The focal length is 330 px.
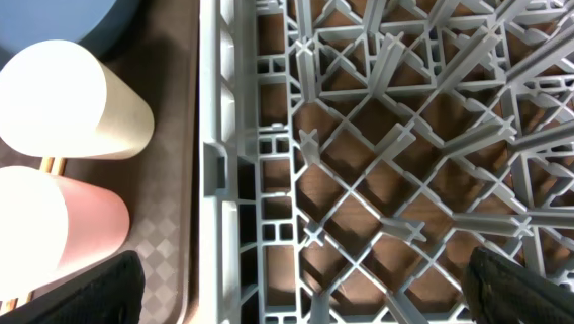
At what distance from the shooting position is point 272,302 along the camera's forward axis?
0.257m

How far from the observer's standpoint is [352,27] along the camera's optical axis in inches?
10.40

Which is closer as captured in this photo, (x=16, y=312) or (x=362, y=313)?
(x=16, y=312)

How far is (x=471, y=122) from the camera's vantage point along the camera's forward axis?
0.255m

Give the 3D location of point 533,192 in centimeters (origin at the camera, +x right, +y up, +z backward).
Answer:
(18.8, -2.4, -24.2)

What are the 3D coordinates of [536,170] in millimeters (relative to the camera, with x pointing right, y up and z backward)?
(192, -7, -244)

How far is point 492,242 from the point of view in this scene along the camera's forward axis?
0.241m

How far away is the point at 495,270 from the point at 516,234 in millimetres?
103

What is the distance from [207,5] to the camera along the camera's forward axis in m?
0.189

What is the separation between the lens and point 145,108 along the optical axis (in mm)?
273

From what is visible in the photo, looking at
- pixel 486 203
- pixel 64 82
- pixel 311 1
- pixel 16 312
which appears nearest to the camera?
pixel 16 312

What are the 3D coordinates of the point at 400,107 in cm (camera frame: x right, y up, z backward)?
(8.8, 4.2, -25.0)

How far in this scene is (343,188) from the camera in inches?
10.38

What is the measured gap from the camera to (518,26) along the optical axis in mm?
258

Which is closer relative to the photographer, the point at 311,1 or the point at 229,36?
the point at 229,36

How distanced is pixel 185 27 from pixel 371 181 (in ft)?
0.701

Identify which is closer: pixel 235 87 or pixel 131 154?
pixel 235 87

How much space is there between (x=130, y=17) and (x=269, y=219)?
20.7cm

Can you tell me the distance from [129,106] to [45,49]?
0.059 m

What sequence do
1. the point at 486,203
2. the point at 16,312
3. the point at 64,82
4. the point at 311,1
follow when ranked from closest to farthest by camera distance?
the point at 16,312 → the point at 64,82 → the point at 486,203 → the point at 311,1

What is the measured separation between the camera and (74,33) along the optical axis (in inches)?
12.04

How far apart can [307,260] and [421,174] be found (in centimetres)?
11.3

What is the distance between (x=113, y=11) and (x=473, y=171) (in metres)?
0.298
